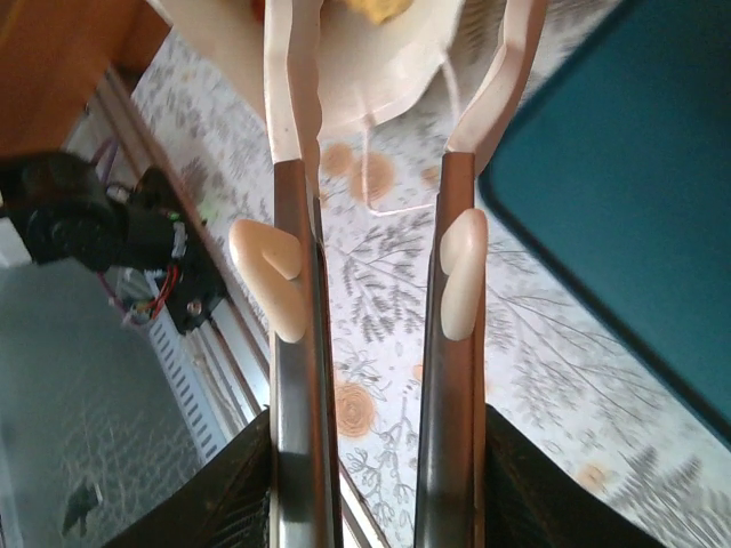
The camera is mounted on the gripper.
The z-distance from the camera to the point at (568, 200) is 268 mm.
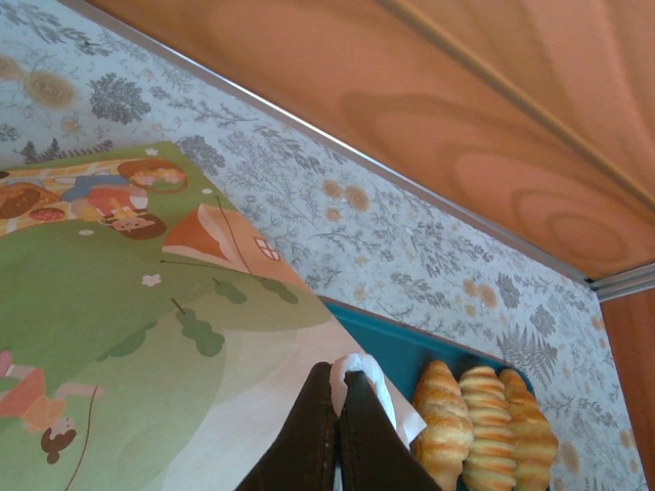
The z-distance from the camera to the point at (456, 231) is 636 mm.
